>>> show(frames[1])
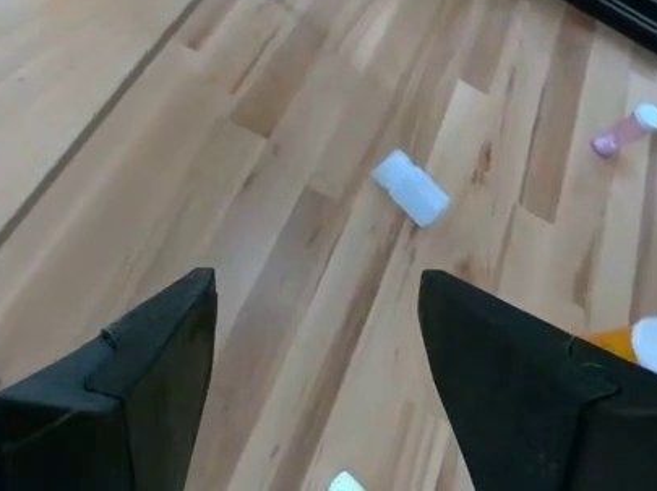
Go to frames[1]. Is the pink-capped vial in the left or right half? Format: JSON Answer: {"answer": "right"}
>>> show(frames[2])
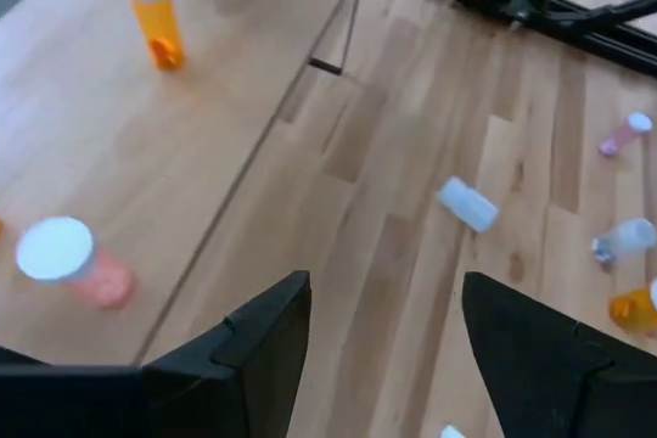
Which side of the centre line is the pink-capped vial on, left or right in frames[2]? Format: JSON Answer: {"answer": "left"}
